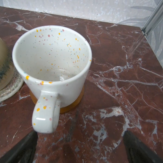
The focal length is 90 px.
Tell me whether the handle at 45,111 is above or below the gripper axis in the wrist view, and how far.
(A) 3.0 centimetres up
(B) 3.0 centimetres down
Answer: (A) 3.0 centimetres up
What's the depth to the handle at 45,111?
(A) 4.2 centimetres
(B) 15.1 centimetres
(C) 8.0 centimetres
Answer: (C) 8.0 centimetres
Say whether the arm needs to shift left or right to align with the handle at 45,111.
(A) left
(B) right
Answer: (A) left
